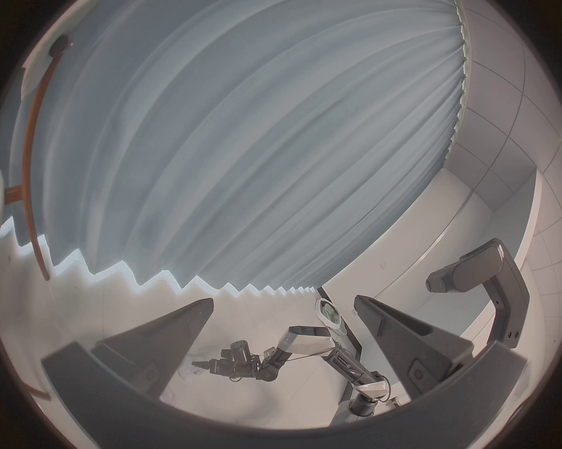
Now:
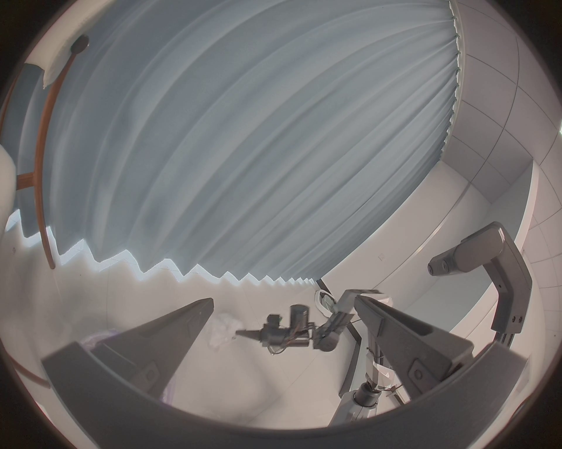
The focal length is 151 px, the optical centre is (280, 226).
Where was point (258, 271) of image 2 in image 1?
[259, 282]
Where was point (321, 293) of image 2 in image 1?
[322, 301]
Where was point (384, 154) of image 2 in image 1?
[391, 163]
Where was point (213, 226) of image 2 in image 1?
[213, 238]
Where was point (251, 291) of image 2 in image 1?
[251, 301]
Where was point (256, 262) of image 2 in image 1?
[258, 273]
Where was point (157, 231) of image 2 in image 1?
[153, 244]
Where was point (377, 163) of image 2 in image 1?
[383, 173]
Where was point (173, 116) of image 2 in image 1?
[169, 122]
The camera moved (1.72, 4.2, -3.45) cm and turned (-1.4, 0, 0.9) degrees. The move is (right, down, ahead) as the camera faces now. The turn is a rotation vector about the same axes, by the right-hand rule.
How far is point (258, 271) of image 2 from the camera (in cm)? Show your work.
In image 1: (259, 282)
Lens distortion: small
Corrected for the turn = (259, 282) rotated by (1.4, 0, -0.9) degrees = (260, 278)
Parallax in y = 278 - 271 = 7 px, too small to triangulate
Estimated depth ≈ 107.0 cm
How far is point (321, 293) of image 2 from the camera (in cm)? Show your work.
In image 1: (322, 301)
Lens distortion: too large to triangulate
Estimated depth ≈ 185.0 cm
